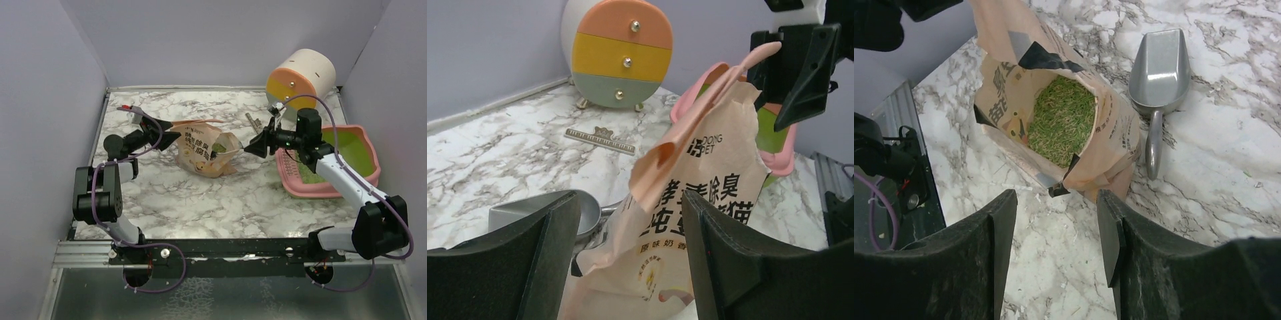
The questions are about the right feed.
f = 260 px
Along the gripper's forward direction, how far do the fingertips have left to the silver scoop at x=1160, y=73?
That'd be 10.6 inches.
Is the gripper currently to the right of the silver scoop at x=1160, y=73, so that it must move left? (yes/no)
no
